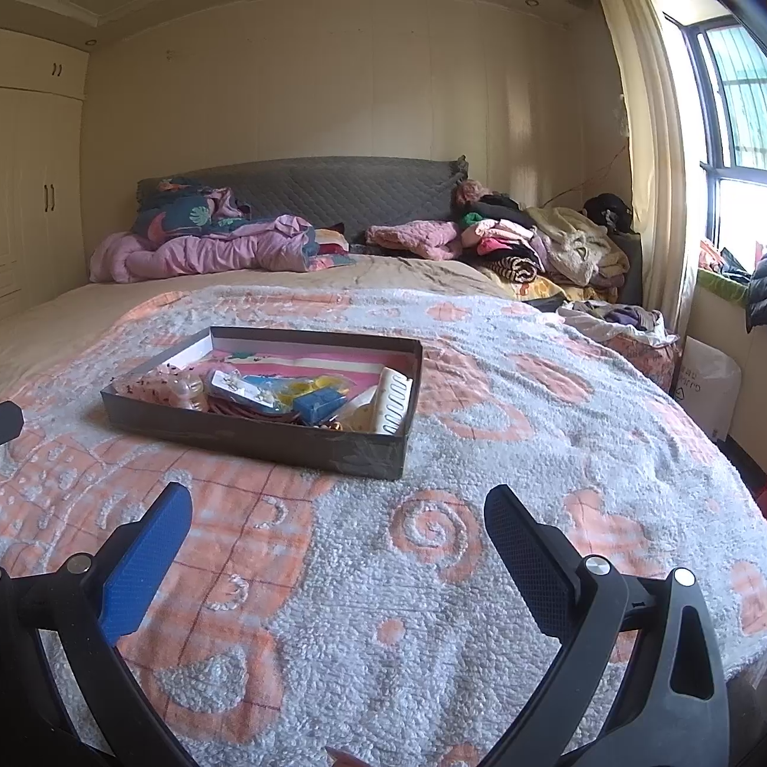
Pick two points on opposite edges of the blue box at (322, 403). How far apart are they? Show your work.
Physical span ≈ 4.6 cm
Edges: (297, 416), (342, 394)
Apparent span = √((342 − 297)² + (416 − 394)²) = 50 px
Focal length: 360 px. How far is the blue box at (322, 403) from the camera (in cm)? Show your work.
Depth = focal length × physical span / apparent span = 360 × 4.6 / 50 = 33.1 cm
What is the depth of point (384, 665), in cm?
13.7
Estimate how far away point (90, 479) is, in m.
0.25
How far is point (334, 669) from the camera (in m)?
0.14
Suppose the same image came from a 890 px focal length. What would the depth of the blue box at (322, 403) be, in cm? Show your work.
Depth = focal length × physical span / apparent span = 890 × 4.6 / 50 = 81.9 cm
